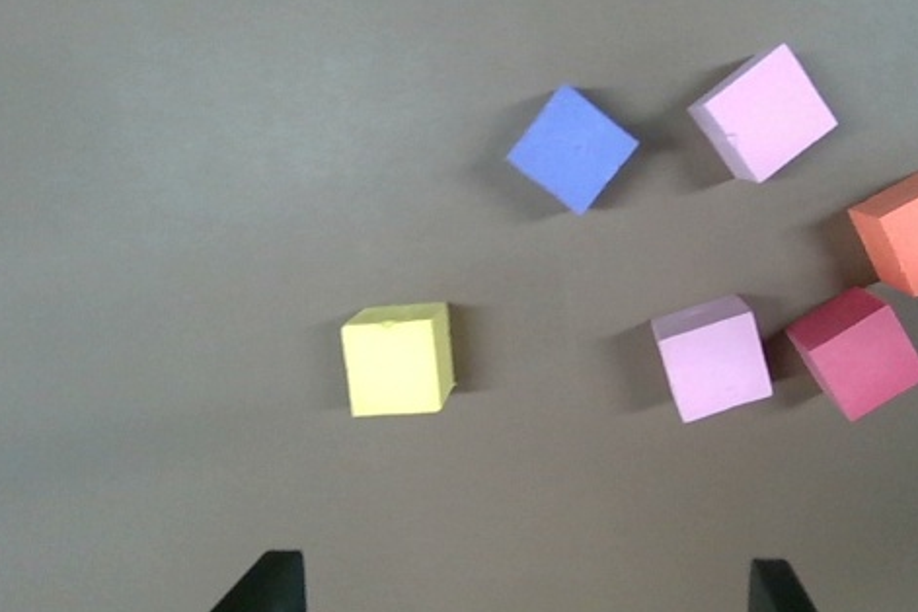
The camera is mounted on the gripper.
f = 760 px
### Sorting the blue block at column 572, row 149 and the magenta cube at column 852, row 342 by pixel row counted from the top, smallest first, which ends up first in the list: the blue block at column 572, row 149 or the magenta cube at column 852, row 342?
the blue block

### If I drag the magenta cube at column 852, row 342 straight toward the blue block at column 572, row 149, which way does it move in the image, left or right?
left

### If this photo were printed on thin paper and viewed through the back against a light, would the magenta cube at column 852, row 342 appear to the left or right of the blue block at column 572, row 149?
left

